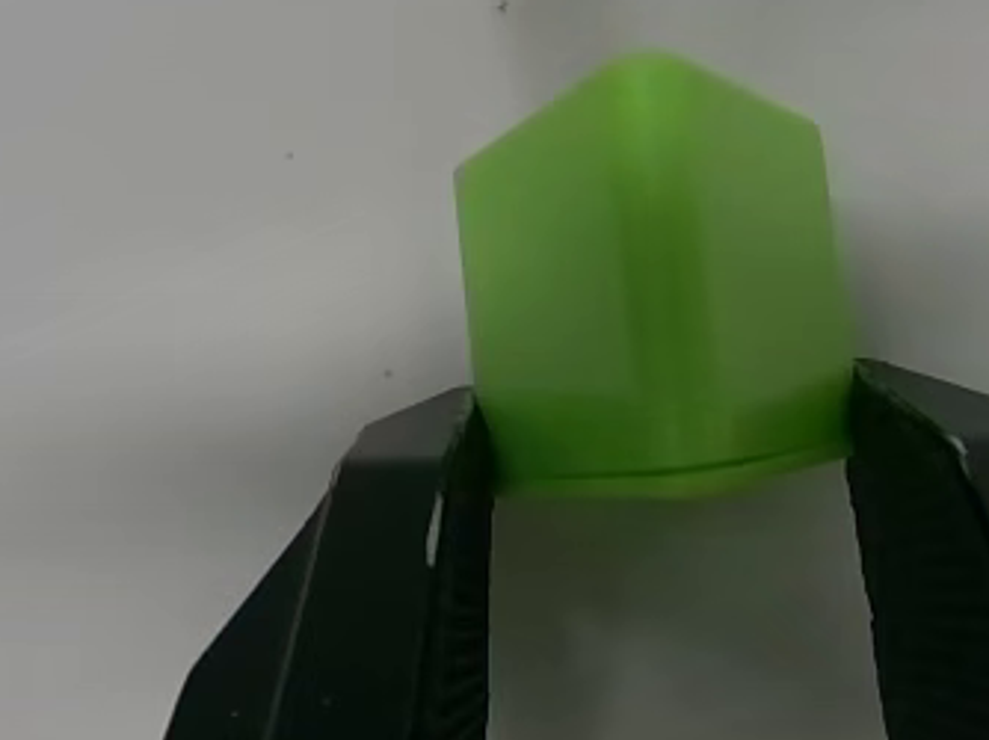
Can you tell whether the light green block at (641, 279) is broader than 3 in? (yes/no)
no
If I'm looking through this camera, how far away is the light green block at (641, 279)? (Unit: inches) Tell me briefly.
Somewhere near 3.1 in.
